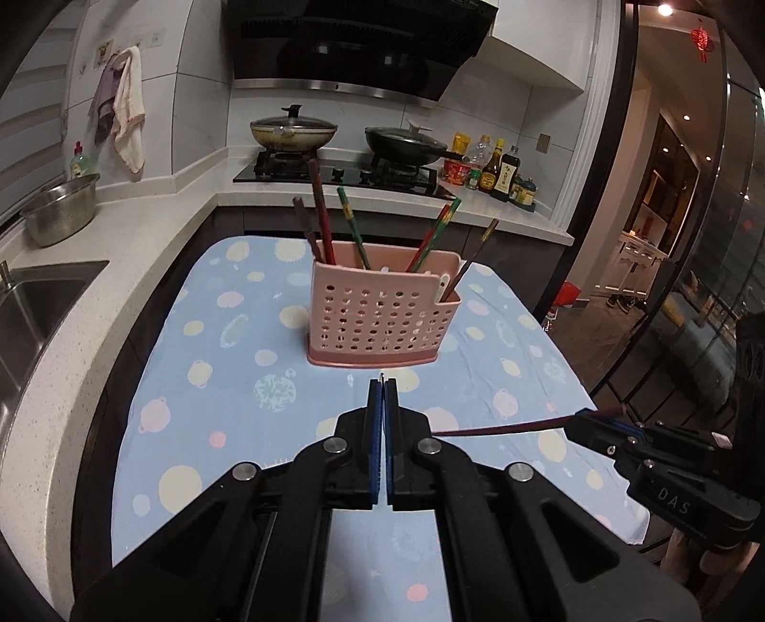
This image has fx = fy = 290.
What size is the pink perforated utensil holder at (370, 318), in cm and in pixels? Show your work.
Real size ≈ 15.9 cm
Edges: (379, 367), (389, 246)
Size in pixels = √((389 − 379)² + (367 − 246)²) = 121 px
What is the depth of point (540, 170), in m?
1.166
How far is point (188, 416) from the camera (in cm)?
25.9
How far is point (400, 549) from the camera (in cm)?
20.7
